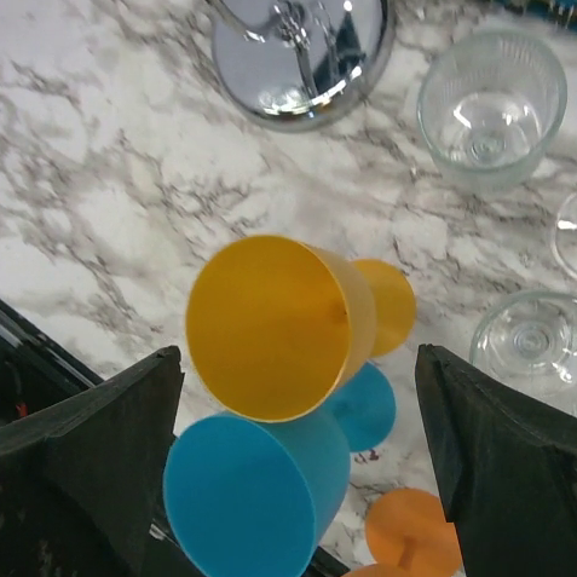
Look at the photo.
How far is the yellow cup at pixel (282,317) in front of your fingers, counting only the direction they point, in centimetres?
Estimated 7.6 centimetres.
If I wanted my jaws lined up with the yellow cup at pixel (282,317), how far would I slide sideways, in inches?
0.5 inches left or so.
